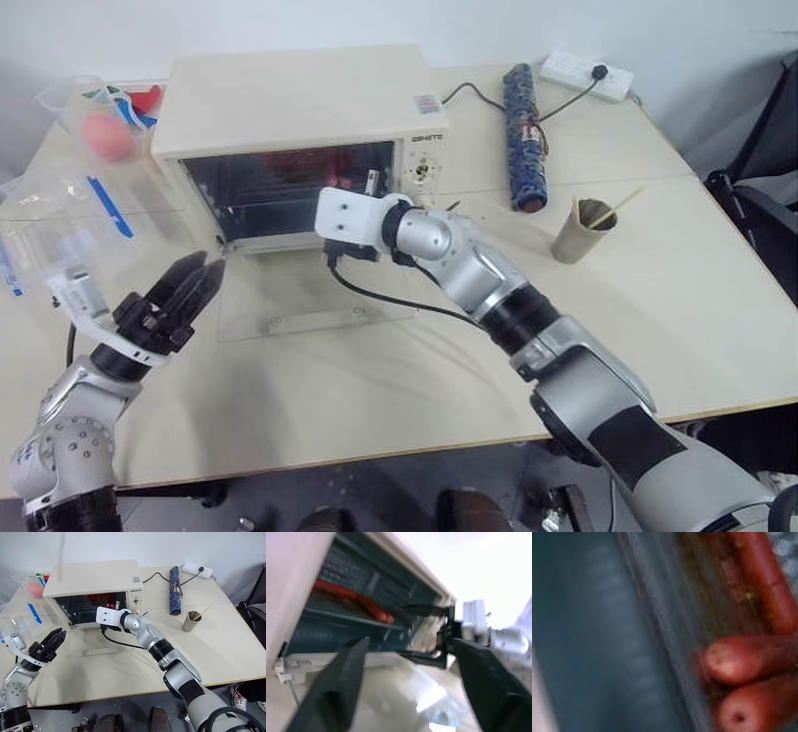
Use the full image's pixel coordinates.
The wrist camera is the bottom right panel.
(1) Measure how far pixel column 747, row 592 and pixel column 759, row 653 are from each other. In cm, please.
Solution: Approximately 8.2 cm
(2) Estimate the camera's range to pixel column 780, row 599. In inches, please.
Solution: Approximately 9.0 in
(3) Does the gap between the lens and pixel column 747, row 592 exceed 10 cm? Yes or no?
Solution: Yes
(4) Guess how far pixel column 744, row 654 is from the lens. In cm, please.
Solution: Approximately 15.8 cm
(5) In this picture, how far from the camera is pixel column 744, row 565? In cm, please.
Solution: Approximately 23.9 cm
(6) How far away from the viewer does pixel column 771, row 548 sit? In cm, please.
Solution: Approximately 24.3 cm
